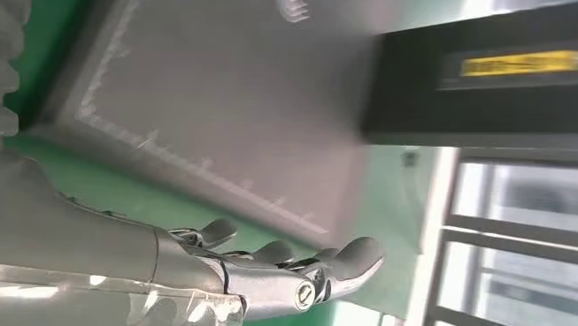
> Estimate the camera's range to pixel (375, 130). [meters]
0.427
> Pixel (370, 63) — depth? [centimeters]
41.1
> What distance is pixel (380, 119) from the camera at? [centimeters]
42.3
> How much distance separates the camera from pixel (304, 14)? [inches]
12.6
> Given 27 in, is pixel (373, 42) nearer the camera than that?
Yes
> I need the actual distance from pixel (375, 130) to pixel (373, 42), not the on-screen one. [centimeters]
9.5
